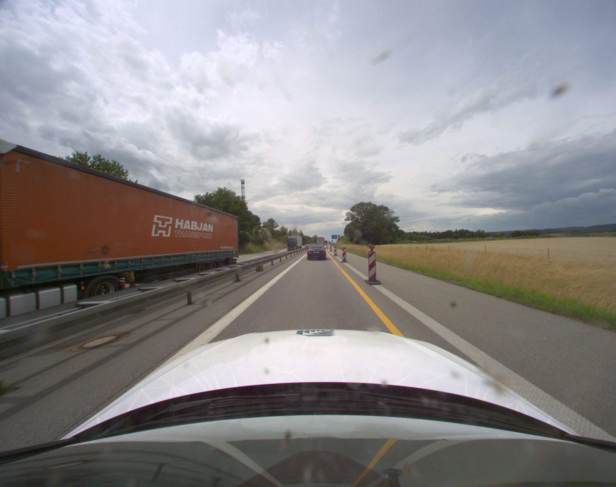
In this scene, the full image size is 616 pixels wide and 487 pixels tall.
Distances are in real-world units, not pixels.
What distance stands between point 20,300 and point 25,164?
2.99 metres

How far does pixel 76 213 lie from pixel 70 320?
460 cm

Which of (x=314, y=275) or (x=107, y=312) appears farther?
(x=314, y=275)

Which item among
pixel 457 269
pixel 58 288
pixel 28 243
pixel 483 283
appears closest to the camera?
pixel 28 243

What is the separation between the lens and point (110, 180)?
23.5 ft

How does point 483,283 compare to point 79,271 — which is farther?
point 483,283

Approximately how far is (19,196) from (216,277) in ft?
15.3

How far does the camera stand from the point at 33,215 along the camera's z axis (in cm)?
524

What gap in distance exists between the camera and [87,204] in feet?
21.0

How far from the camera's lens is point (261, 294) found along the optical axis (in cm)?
709

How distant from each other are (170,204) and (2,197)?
5341 mm

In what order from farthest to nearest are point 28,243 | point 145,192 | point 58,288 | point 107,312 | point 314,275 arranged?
point 314,275 > point 145,192 > point 58,288 > point 28,243 > point 107,312

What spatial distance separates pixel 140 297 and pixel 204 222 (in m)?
9.38

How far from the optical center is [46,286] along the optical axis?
5.49 metres

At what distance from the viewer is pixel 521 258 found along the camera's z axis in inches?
607

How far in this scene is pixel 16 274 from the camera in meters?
4.91

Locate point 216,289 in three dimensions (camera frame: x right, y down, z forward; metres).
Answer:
(-3.65, 1.80, 8.80)

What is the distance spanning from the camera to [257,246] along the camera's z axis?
6624 cm

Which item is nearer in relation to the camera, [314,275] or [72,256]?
[72,256]

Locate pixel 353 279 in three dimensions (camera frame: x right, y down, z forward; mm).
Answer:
(1749, 1553, 9823)

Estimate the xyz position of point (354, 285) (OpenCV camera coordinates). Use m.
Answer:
(1.53, 1.56, 8.43)

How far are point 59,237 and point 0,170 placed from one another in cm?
166

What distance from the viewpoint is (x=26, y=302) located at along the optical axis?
16.7 ft
